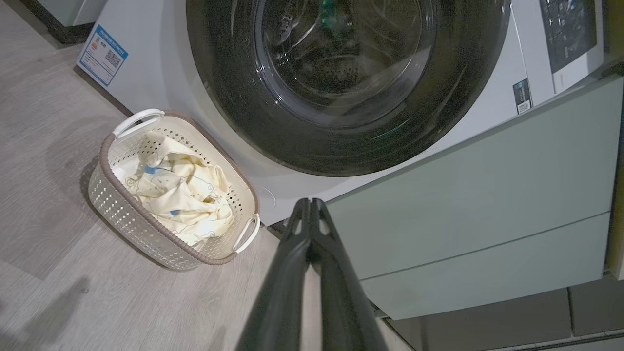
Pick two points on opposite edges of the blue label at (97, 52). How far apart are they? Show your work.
Actual size ≈ 7.6 cm
Opposite edges: (86, 43), (119, 70)
Apparent size = √((119 − 86)² + (70 − 43)²) = 43 px
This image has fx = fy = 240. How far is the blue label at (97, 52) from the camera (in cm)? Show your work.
Distance = focal length × actual size ÷ apparent size = 240 × 7.6 ÷ 43 = 42.4 cm
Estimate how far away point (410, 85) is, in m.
0.402
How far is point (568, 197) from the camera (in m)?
0.521
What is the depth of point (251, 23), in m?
0.385
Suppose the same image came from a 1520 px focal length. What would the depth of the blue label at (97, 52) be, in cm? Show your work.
Distance = focal length × actual size ÷ apparent size = 1520 × 7.6 ÷ 43 = 268.7 cm
